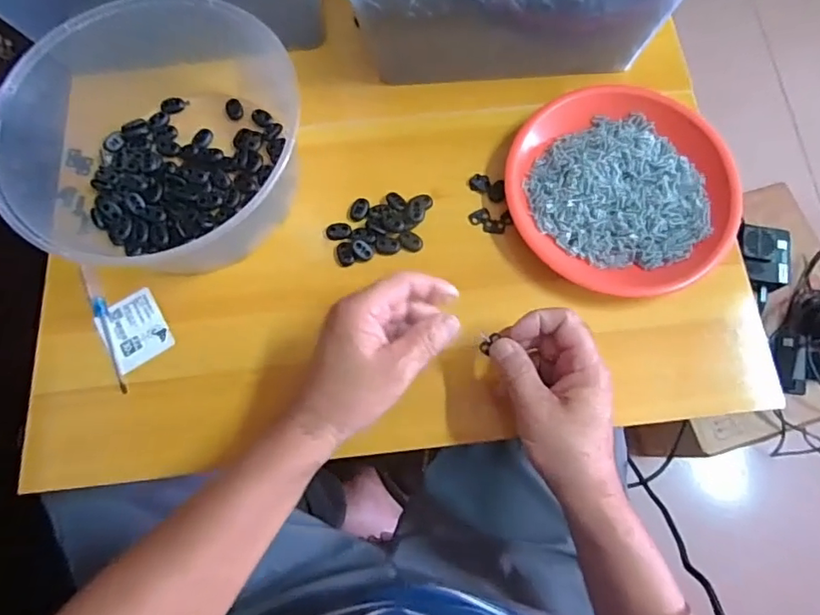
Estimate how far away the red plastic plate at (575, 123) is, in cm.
47.8
